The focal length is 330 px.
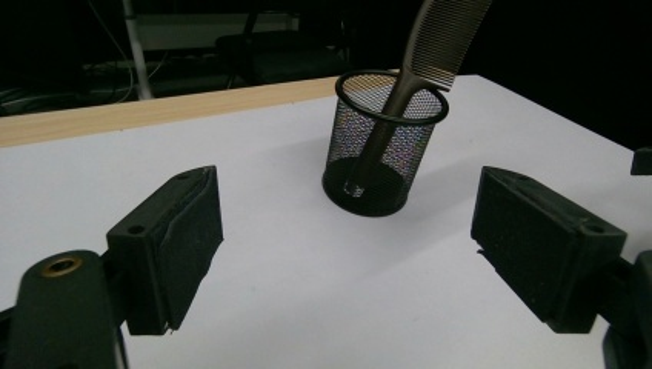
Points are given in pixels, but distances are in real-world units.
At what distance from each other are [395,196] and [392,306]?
9.6 cm

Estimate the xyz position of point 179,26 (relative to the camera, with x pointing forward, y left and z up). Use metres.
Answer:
(1.462, 0.642, 0.694)

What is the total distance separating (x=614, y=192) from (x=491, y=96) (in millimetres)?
244

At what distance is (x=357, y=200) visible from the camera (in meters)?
0.29

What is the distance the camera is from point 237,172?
314 millimetres

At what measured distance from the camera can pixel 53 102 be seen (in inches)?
57.50

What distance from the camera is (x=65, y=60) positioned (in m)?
1.29

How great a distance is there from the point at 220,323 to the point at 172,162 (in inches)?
6.75

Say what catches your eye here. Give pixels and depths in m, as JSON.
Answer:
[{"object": "cup", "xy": [382, 145], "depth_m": 0.250}]

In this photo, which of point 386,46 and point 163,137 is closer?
point 163,137

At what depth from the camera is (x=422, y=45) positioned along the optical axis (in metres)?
0.28

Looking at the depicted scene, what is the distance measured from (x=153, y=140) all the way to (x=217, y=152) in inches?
2.60

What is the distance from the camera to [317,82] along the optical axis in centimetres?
54.8

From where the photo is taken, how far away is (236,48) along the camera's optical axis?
114.2 centimetres

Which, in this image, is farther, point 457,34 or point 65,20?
point 65,20

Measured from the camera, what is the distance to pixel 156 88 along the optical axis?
66.02 inches

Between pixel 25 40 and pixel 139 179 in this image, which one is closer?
pixel 139 179

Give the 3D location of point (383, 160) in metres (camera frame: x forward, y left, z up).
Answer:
(0.259, -0.046, 0.018)
